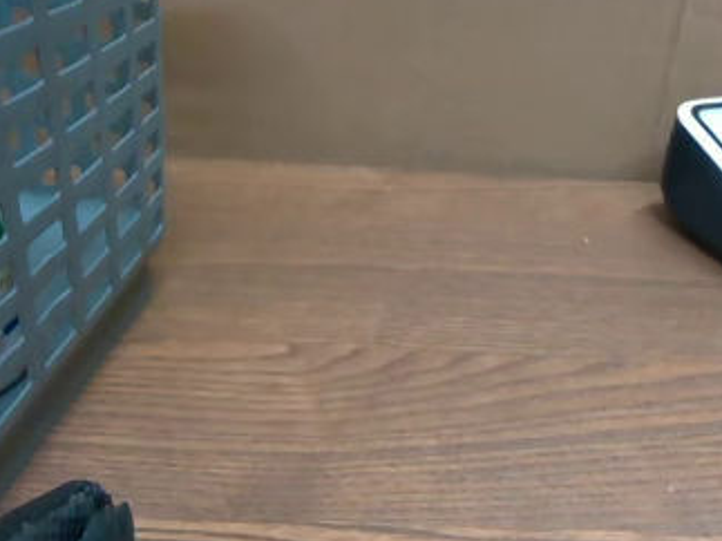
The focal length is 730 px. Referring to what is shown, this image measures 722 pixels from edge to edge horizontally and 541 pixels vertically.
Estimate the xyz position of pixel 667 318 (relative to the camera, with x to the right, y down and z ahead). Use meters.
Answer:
(0.188, 0.030, 0.424)

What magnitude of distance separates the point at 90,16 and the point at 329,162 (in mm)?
335

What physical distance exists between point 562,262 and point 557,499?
0.21 metres

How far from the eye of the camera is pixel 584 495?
31.0 cm

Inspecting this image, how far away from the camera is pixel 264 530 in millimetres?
303

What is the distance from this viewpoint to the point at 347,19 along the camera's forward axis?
578 millimetres

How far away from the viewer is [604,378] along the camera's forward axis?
0.38 m

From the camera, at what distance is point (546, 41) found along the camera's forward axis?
56.0 centimetres

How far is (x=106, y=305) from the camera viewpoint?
0.37m

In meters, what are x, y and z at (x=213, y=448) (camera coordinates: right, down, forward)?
(-0.065, 0.081, 0.344)

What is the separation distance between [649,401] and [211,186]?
37.8 centimetres

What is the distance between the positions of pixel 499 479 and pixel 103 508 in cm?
25.0

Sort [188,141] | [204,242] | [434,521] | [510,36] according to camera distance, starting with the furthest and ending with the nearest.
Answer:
1. [188,141]
2. [510,36]
3. [204,242]
4. [434,521]

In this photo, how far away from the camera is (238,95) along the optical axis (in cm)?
62.4

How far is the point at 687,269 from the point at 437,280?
174mm

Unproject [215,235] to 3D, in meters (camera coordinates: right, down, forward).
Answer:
(-0.098, -0.024, 0.523)

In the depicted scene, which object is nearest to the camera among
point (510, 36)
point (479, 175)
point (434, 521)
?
point (434, 521)

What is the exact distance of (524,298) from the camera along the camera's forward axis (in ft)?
1.47

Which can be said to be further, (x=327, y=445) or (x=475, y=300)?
(x=475, y=300)

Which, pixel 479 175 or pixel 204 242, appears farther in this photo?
pixel 479 175

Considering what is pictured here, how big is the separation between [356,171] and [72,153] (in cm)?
33.1

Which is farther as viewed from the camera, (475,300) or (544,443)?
(475,300)

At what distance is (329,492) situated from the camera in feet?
1.04
